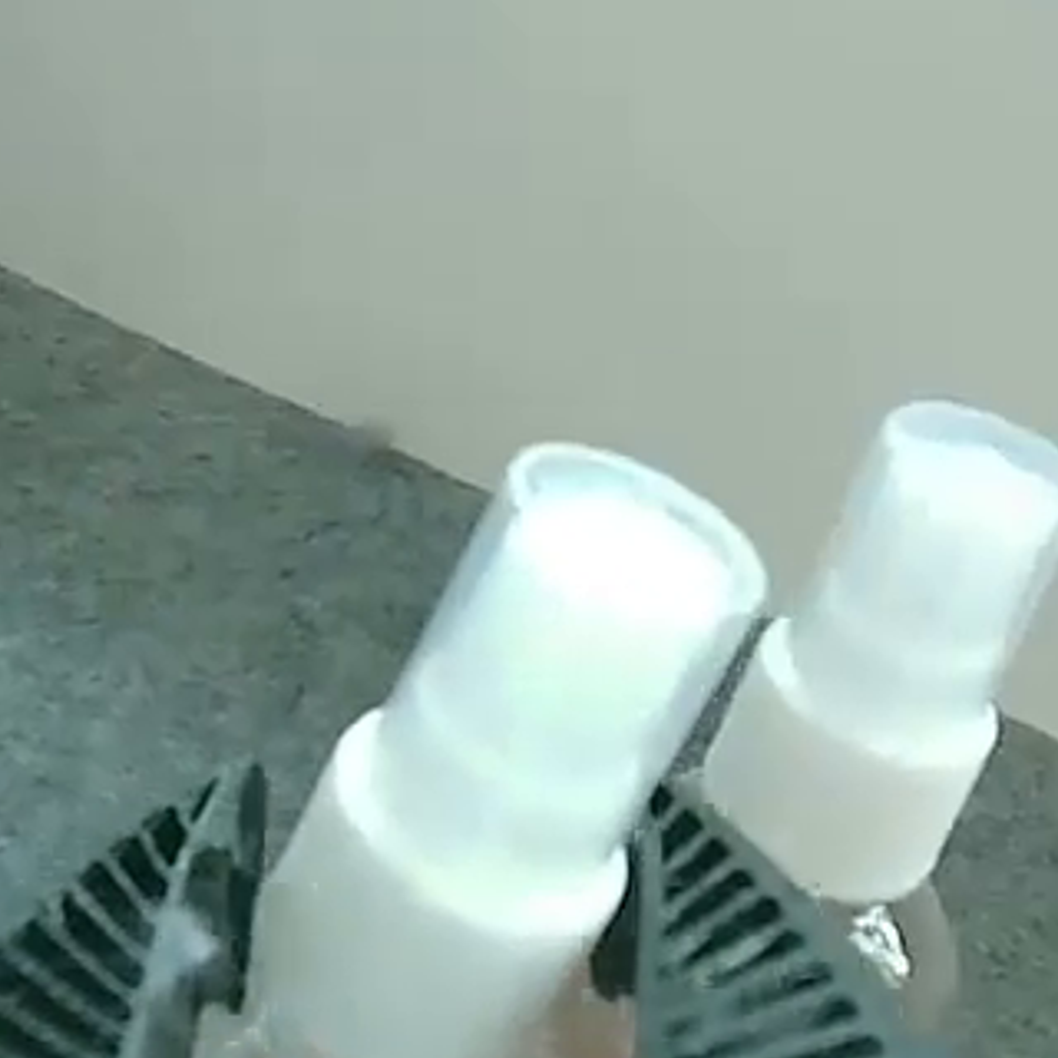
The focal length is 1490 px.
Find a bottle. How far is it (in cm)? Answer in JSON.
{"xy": [857, 729], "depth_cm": 12.8}
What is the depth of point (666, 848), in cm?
11.1
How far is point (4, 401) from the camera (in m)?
0.363
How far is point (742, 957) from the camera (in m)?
0.098
